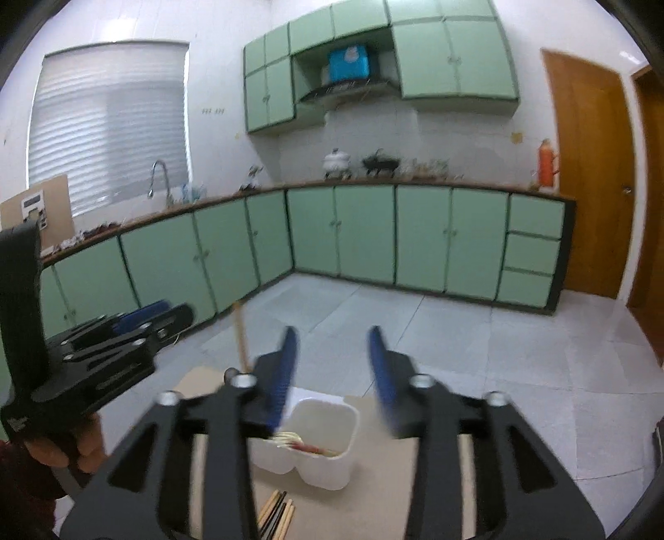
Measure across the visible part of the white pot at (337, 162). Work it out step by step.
True span: about 21.5 cm
Edge pixels: (323, 161), (350, 161)
Span in the image = 350 - 323 = 27 px
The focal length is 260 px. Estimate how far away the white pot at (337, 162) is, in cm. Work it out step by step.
Depth = focal length * true span / span in the image = 260 * 21.5 / 27 = 207.0 cm
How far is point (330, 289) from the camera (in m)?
1.943
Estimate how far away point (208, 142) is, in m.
1.821
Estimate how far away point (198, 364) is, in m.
1.180
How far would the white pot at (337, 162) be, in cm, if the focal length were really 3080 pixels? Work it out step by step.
Depth = focal length * true span / span in the image = 3080 * 21.5 / 27 = 2452.6 cm
